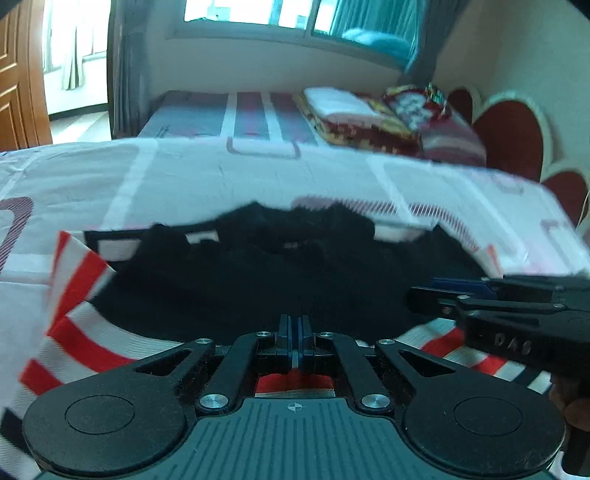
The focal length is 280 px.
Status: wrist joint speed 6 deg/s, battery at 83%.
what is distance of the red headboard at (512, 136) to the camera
46.1 inches

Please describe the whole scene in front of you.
You are looking at a bedroom, with a dark garment with striped parts spread out on a pale patterned sheet. Behind it are pillows and folded bedding on a striped surface below a curtained window. Your gripper is at the bottom of the view, and another black device reaches in from the right.

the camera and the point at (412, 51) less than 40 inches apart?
no

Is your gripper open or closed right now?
Nearly or fully closed.

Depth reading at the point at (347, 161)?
14.8 inches

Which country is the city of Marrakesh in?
Marrakesh is in Morocco.

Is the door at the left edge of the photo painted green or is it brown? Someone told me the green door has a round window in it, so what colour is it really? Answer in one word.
Brown

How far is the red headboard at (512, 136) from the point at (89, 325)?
77.1 inches

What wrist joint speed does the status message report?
The wrist joint speed is 6 deg/s.

